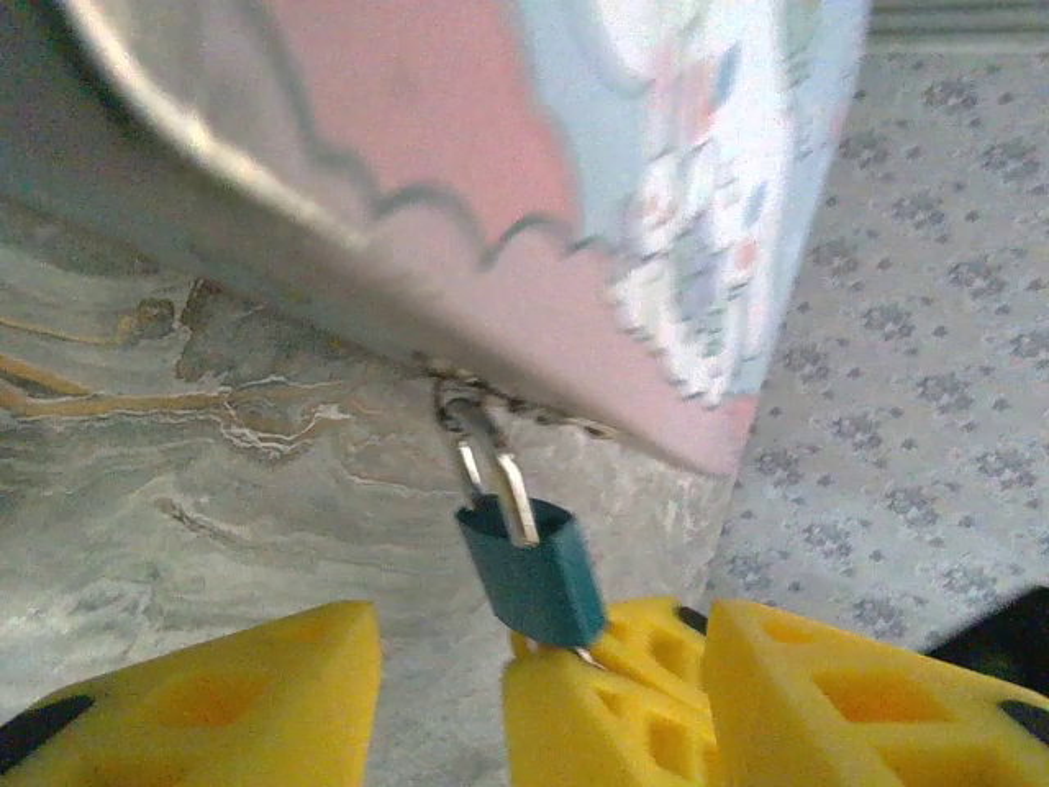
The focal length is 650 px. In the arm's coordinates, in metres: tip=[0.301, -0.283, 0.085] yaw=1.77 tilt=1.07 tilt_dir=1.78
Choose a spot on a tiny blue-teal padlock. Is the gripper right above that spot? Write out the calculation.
Tiny blue-teal padlock: pixel (526, 545)
Spot straight below the gripper: (231, 505)
Gap right in the image ~ 0.013 m
Gap up in the image ~ 0.004 m
Image right, in the arm's axes = (cos(yaw), sin(yaw)) = (cos(1.77), sin(1.77)) = (-0.198, 0.980)
Image up, in the arm's axes = (-sin(yaw), cos(yaw)) = (-0.980, -0.198)
Move = gap right * image right + gap up * image up = 0.013 * (-0.198, 0.980) + 0.004 * (-0.980, -0.198) = (-0.006, 0.012) m
Goal = tip + move = (0.301, -0.283) + (-0.006, 0.012) = (0.295, -0.271) m
Length of the move = sqrt((-0.006)**2 + 0.012**2) = 0.013 m
Lined up (within 0.02 m)? 0.013 < 0.02, so yes
